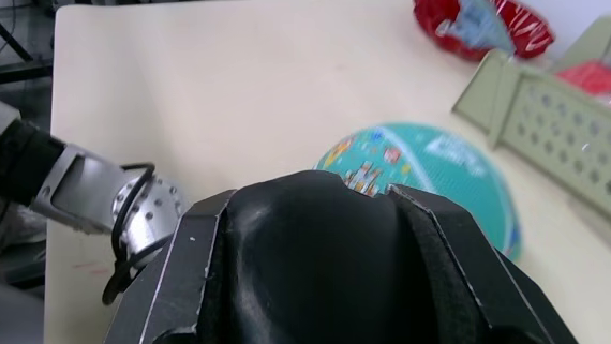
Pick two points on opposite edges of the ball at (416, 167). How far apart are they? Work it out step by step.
True span ≈ 12.8 cm
Opposite edges: (347, 137), (515, 211)
Span in pixels = √((515 − 347)² + (211 − 137)²) = 184 px
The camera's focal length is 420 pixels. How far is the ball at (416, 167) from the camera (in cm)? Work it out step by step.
Depth = focal length × true span ÷ span in pixels = 420 × 12.8 ÷ 184 = 29.2 cm
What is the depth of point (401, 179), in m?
0.273
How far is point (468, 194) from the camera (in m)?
0.268
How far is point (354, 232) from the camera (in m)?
0.077
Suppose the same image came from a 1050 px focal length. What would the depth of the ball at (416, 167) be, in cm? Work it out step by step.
Depth = focal length × true span ÷ span in pixels = 1050 × 12.8 ÷ 184 = 73.0 cm
